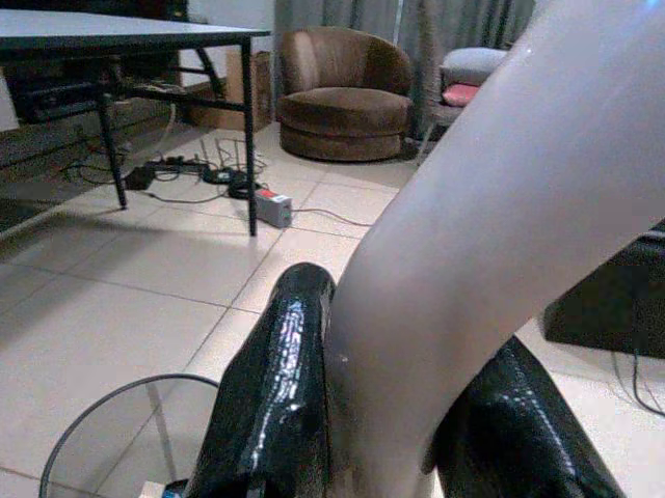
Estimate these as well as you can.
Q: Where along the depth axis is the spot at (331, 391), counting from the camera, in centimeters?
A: From where the picture was taken, the spot at (331, 391) is about 6.6 centimeters away.
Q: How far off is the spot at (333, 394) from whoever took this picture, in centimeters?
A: The spot at (333, 394) sits 6.6 centimeters from the camera.
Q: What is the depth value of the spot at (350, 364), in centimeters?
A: From the lens, the spot at (350, 364) is about 6.2 centimeters away.
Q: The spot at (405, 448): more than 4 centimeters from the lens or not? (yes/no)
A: yes
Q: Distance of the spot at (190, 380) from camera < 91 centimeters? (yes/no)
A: yes
